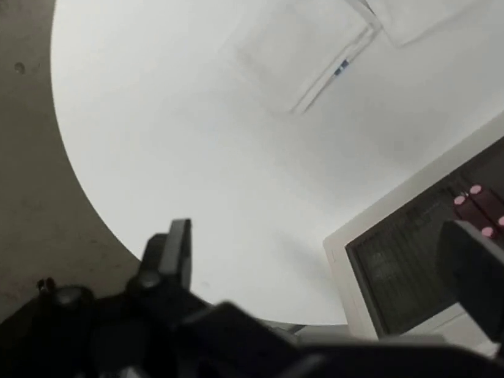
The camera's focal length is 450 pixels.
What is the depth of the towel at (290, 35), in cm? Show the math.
True span ≈ 14.5 cm
Opposite edges: (261, 9), (336, 75)
Span in pixels = √((336 - 261)² + (75 - 9)²) = 100 px
Depth = focal length · true span / span in pixels = 450 · 14.5 / 100 = 65.2 cm
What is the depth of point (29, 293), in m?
2.149
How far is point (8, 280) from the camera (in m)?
2.106
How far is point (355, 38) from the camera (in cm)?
63.4
